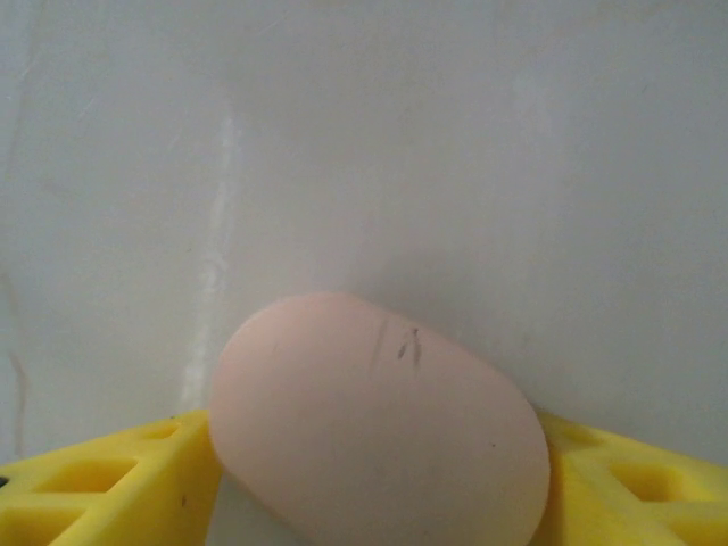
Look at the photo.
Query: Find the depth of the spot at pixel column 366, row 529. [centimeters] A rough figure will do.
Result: 7 centimeters
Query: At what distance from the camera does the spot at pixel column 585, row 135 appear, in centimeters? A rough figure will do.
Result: 10 centimeters
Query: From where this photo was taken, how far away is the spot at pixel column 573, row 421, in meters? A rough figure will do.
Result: 0.09 meters
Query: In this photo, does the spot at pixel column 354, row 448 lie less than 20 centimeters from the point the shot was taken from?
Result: yes
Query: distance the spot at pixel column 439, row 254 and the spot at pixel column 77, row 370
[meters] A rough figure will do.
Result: 0.09 meters
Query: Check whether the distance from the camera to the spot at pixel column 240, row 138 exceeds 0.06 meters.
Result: yes
